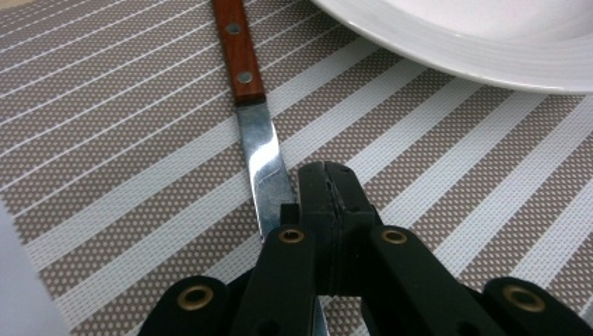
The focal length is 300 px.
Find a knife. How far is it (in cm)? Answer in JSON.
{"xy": [273, 193], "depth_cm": 11.0}
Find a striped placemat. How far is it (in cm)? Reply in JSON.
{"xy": [466, 151], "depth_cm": 12.6}
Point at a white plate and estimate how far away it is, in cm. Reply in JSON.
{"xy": [518, 52], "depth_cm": 10.8}
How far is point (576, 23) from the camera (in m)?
0.136
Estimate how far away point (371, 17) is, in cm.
10.7
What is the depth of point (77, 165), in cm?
11.5
